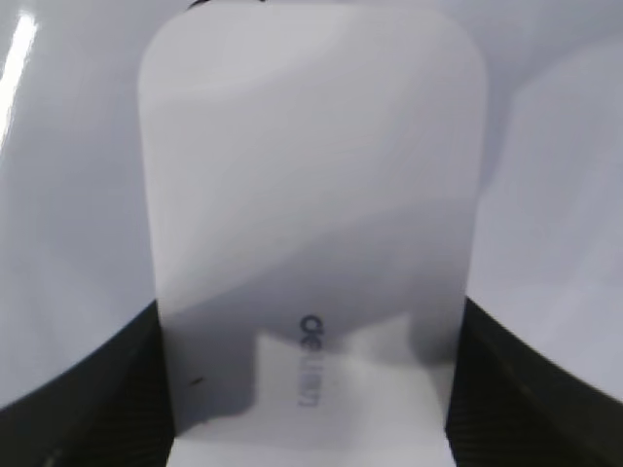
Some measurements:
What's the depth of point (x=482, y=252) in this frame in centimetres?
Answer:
About 22.6 cm
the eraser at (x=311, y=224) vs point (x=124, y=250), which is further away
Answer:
Point (x=124, y=250)
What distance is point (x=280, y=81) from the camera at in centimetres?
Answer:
About 8.2 cm
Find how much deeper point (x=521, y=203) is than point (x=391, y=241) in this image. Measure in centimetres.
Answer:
About 12.9 cm
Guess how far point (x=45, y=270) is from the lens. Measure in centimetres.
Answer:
About 23.1 cm
